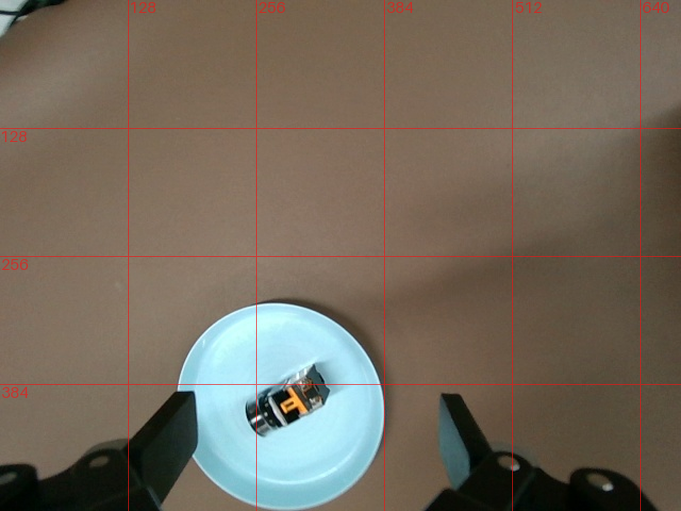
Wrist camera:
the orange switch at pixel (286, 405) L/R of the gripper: Left.
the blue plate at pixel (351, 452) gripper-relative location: Right: 1 in, then down: 5 in, then forward: 8 in.
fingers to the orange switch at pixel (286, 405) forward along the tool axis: 7 in.
